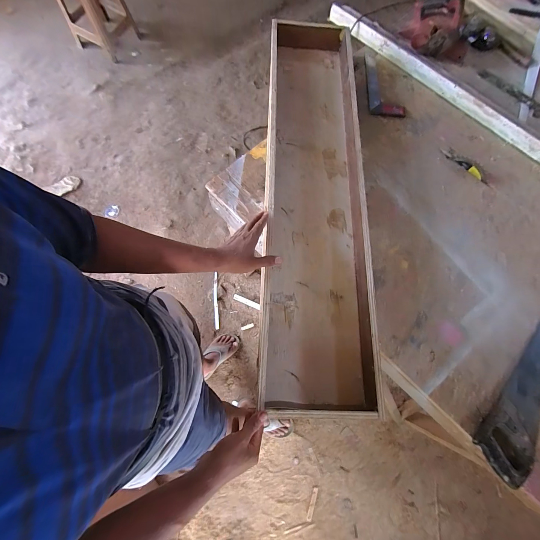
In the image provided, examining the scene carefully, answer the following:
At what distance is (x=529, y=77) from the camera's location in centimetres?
92.4

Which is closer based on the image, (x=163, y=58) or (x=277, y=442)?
(x=277, y=442)

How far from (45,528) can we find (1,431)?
0.276 feet

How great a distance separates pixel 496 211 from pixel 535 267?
0.190 metres

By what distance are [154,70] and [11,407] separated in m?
2.271

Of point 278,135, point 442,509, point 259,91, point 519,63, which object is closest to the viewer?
point 278,135

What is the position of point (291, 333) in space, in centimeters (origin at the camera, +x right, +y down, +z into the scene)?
(5.3, 15.4, 62.2)

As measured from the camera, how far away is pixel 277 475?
1149 mm

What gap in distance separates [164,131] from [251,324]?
1.354 metres

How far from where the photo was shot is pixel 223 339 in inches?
51.85

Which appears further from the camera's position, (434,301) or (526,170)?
(526,170)

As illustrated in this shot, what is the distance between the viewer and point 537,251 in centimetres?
71.5

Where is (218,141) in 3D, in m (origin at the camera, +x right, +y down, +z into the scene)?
(-0.349, -0.870, 1.730)

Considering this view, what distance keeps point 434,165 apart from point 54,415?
101.1cm

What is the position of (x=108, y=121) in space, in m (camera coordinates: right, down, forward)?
(-1.083, -1.000, 1.721)

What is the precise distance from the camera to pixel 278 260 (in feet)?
1.872

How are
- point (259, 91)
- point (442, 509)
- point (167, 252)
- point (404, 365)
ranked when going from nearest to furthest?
point (167, 252) < point (404, 365) < point (442, 509) < point (259, 91)

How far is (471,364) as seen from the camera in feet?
2.072

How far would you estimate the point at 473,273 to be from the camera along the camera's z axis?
0.707 meters

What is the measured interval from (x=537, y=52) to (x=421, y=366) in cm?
122.8

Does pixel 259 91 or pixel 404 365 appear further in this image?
pixel 259 91

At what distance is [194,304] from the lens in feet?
4.509

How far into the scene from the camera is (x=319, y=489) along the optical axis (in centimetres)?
112.8
